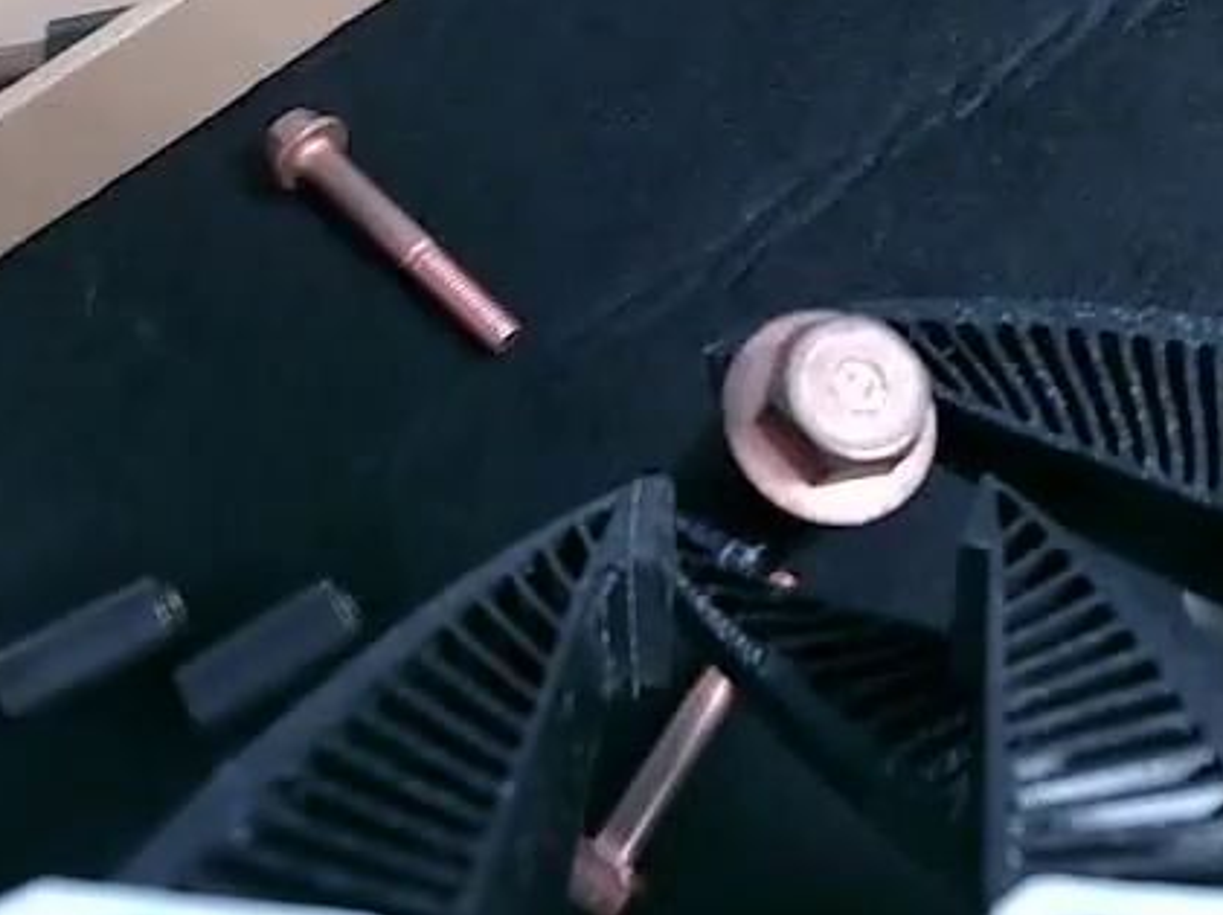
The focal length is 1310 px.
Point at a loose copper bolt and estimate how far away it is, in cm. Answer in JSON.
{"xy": [393, 230], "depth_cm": 30.4}
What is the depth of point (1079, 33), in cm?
33.6
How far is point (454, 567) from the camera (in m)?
0.283
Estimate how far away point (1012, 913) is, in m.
0.079
